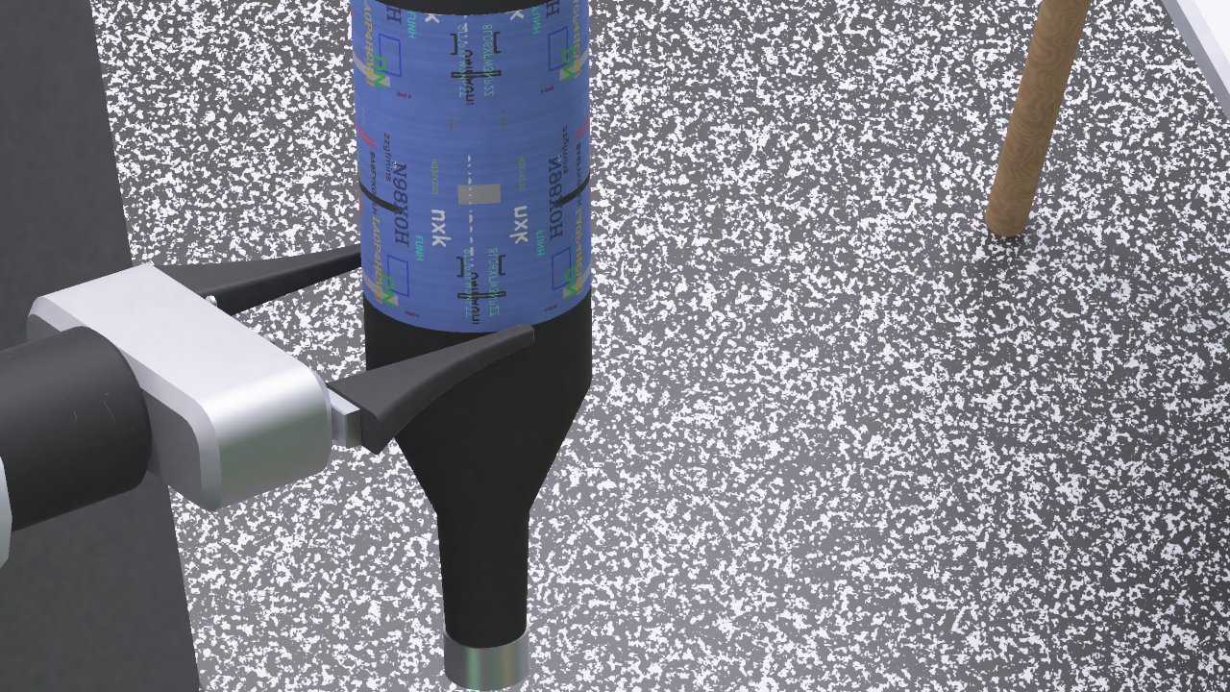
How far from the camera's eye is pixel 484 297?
1.197 m

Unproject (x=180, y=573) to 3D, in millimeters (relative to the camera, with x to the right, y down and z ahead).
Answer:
(-249, 130, 2131)

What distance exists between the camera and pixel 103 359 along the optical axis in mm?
1136

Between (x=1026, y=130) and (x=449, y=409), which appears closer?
(x=449, y=409)

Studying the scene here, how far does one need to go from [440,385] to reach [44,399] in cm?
12.7

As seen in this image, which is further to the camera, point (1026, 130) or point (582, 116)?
point (1026, 130)

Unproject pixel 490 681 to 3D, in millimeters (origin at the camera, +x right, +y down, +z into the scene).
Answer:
(-43, 116, 1290)

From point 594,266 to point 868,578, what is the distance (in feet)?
0.913

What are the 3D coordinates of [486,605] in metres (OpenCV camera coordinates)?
(-0.044, 0.089, 1.276)

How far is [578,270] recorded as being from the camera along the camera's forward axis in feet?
3.986

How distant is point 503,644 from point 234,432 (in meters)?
0.196

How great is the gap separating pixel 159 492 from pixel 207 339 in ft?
2.757

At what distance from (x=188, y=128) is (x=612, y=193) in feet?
0.933

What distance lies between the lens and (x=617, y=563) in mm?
2340

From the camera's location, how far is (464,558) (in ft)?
4.160

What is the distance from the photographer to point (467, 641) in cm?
128.5

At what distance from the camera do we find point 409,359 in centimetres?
117.6

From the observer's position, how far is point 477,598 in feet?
4.182

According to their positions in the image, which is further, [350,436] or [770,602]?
[770,602]

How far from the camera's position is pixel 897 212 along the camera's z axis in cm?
246.2

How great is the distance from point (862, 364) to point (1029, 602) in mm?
193
